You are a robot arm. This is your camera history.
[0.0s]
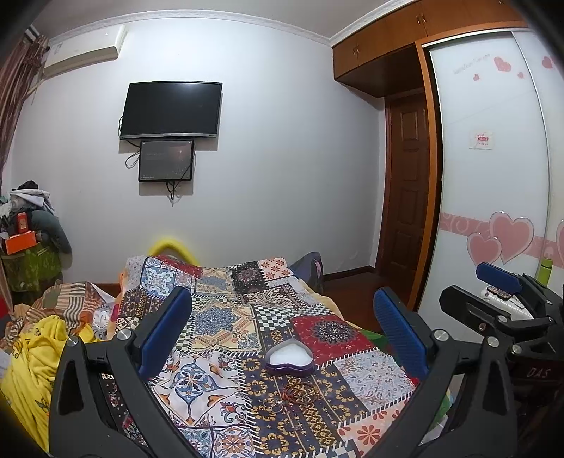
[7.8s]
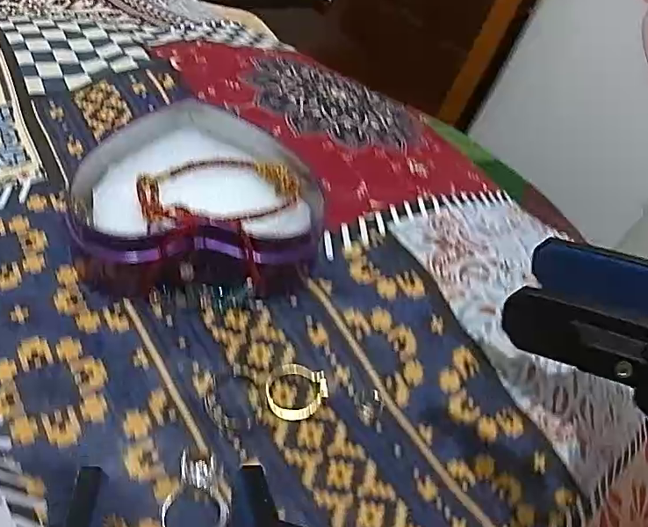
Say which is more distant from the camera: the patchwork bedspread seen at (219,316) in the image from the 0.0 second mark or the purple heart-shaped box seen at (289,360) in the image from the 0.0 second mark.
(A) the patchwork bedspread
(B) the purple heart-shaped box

(A) the patchwork bedspread

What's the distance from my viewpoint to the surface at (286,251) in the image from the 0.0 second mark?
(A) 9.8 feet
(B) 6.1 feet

(B) 6.1 feet

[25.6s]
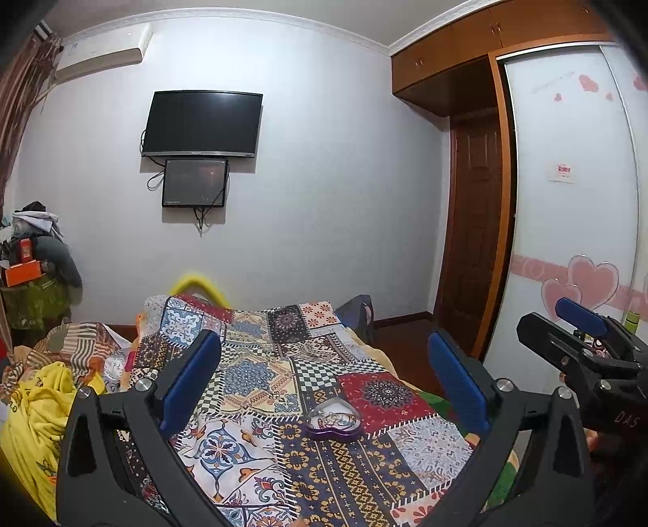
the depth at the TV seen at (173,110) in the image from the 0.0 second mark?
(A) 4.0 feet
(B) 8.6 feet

(A) 4.0 feet

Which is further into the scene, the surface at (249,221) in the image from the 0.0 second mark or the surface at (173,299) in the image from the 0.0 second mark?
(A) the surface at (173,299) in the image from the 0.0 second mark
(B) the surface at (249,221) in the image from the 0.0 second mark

(B) the surface at (249,221) in the image from the 0.0 second mark

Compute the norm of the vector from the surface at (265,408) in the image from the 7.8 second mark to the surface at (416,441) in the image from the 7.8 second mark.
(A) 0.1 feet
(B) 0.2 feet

(B) 0.2 feet

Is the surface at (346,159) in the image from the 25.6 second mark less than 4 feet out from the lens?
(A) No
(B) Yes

(A) No

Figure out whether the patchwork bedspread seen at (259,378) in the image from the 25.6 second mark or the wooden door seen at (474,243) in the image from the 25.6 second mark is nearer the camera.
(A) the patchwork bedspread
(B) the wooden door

(A) the patchwork bedspread

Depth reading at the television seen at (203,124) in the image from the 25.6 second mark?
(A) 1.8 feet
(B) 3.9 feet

(B) 3.9 feet

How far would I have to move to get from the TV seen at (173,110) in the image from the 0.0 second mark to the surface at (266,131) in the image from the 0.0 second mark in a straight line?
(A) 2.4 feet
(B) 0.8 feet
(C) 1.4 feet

(A) 2.4 feet

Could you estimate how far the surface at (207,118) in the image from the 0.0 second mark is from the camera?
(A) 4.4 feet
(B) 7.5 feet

(A) 4.4 feet

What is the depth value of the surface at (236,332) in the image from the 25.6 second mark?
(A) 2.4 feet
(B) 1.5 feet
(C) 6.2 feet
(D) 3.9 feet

(A) 2.4 feet

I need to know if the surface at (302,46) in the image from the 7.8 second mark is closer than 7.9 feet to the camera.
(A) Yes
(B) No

(A) Yes

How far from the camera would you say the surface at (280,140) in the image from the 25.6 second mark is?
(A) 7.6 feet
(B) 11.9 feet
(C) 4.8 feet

(C) 4.8 feet

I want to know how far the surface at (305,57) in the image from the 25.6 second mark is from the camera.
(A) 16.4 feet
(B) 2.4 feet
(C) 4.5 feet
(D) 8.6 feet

(C) 4.5 feet

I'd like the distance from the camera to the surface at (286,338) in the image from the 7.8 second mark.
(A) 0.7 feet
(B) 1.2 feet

(A) 0.7 feet

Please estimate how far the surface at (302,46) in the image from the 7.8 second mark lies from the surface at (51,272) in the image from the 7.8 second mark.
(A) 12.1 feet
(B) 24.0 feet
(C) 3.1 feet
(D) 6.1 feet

(D) 6.1 feet

